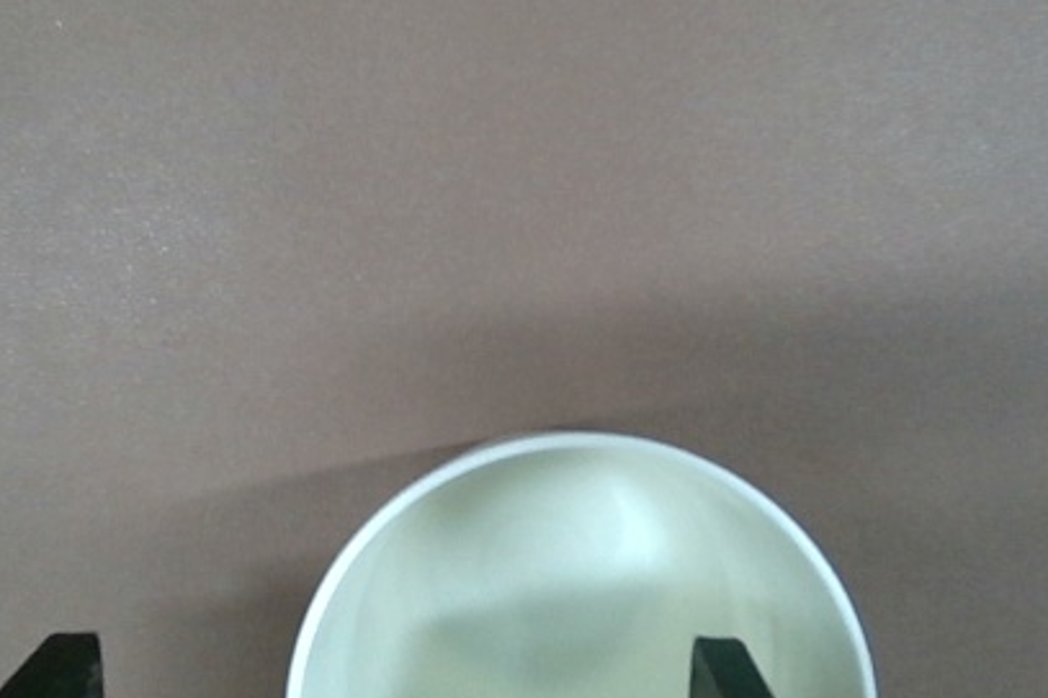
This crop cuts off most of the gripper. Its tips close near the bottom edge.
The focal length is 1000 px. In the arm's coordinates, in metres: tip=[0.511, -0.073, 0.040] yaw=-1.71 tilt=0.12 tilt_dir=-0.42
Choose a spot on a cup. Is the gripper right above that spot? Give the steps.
Cup: pixel (493, 645)
Spot straight below the gripper: (400, 641)
Offset right in the image ≈ 0.019 m
Offset up in the image ≈ -0.003 m
Image right, in the arm's axes = (cos(yaw), sin(yaw)) = (cos(-1.71), sin(-1.71)) = (-0.139, -0.990)
Image up, in the arm's axes = (-sin(yaw), cos(yaw)) = (0.990, -0.139)
Move = offset right × image right + offset up × image up = 0.019 × (-0.139, -0.990) + (-0.003) × (0.990, -0.139) = (-0.006, -0.018) m
New position = tip + move = (0.511, -0.073) + (-0.006, -0.018) = (0.505, -0.091) m
Distance to move = √((-0.006)² + (-0.018)²) = 0.019 m
Lined up (within 0.02 m)? 0.019 < 0.02, so yes
